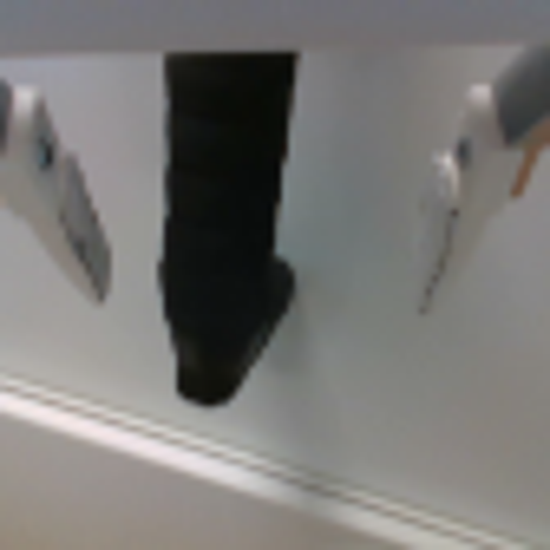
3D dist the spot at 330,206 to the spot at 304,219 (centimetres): 1.2
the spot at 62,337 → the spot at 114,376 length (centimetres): 3.2
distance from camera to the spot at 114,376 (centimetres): 34.2
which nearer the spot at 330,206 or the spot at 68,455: spot at 330,206
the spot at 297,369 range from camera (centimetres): 30.7
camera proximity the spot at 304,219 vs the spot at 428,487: spot at 304,219
